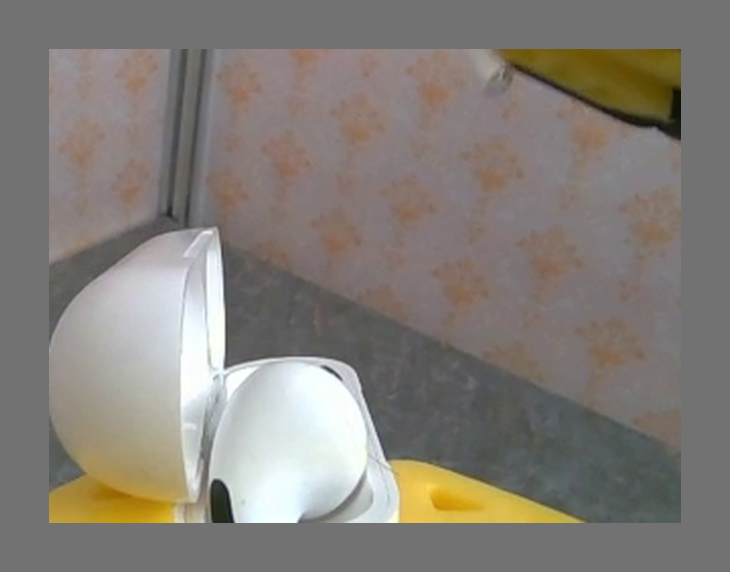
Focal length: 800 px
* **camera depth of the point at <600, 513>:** 59.2 cm
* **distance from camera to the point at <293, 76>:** 78.2 cm
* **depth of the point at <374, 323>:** 75.2 cm
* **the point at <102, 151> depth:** 77.5 cm
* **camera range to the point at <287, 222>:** 85.2 cm
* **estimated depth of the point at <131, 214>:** 85.2 cm
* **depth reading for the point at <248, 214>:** 87.3 cm
